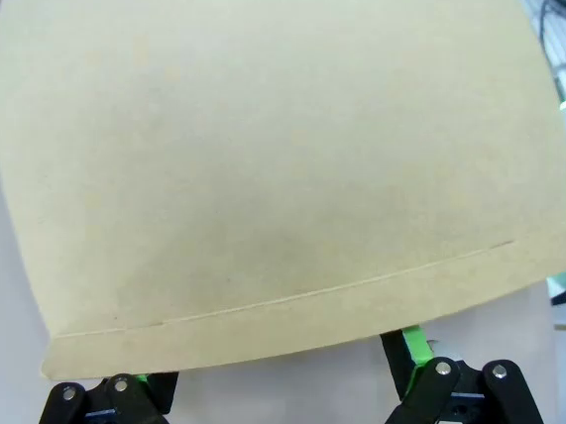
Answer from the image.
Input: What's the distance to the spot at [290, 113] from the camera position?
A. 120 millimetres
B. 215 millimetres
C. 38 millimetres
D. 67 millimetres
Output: A
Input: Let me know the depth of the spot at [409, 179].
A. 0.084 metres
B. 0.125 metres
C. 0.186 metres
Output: B
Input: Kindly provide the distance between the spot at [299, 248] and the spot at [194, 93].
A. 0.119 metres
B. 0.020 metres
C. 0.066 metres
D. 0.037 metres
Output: C
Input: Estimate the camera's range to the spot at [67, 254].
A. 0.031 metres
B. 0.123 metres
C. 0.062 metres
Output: B
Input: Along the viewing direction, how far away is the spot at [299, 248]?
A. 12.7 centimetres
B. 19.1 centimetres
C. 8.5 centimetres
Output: A
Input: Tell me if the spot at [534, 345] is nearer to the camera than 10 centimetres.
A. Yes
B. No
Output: B
